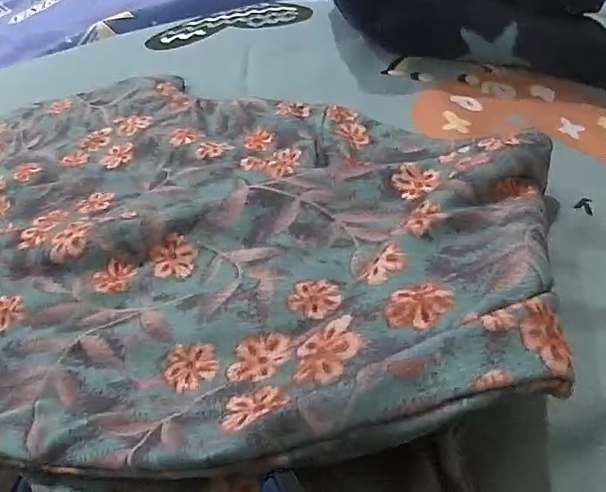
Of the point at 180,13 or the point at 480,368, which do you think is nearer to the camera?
the point at 480,368

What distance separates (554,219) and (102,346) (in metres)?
0.187

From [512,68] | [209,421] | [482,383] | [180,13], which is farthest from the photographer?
[180,13]

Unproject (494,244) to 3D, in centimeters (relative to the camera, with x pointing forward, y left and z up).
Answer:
(17.4, -6.4, 0.3)

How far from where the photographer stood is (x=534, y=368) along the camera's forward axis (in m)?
0.125

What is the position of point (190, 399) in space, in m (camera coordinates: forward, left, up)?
(0.154, 0.032, -0.045)

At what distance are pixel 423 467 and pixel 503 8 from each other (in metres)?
0.293

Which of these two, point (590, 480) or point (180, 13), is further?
point (180, 13)

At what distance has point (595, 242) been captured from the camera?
0.203 m

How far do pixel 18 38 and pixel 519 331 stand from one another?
898 millimetres

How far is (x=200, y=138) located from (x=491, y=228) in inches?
6.34

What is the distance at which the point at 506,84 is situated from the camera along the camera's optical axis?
1.019 feet

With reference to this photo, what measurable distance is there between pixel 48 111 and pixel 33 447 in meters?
0.275

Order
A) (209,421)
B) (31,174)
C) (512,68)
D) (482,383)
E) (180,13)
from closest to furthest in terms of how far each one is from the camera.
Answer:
(482,383)
(209,421)
(31,174)
(512,68)
(180,13)

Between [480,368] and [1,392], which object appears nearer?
[480,368]

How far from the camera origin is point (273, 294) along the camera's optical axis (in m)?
0.183

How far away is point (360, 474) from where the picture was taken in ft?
0.451

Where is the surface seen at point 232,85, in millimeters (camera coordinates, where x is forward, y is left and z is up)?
(343, 41, 105)

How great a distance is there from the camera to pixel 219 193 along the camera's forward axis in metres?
0.238

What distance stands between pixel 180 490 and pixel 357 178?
14.4 centimetres

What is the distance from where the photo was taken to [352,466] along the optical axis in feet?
0.456

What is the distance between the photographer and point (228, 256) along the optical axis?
20.6 centimetres

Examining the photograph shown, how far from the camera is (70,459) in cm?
14.4
